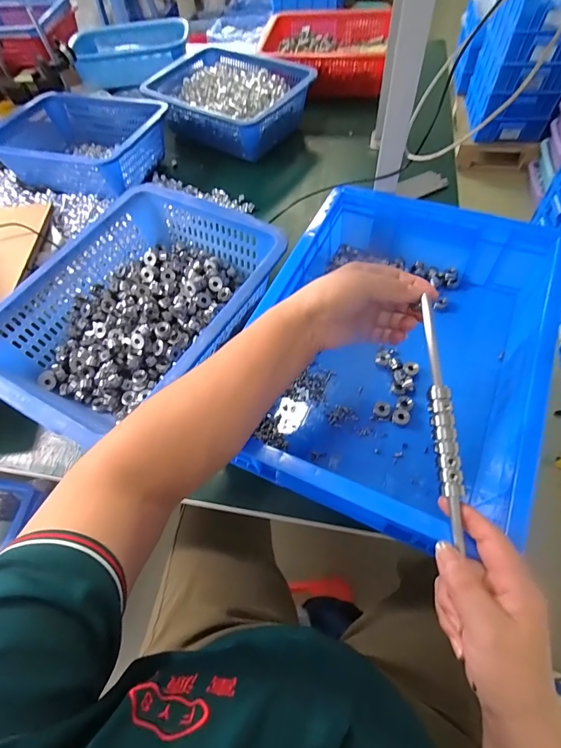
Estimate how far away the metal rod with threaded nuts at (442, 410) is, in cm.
31.3
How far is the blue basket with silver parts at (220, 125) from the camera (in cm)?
80.0
